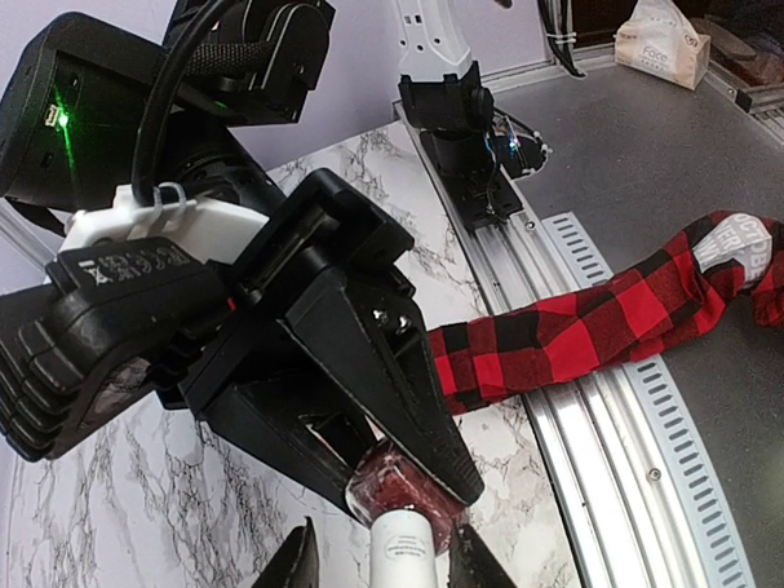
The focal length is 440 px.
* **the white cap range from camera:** 8 centimeters.
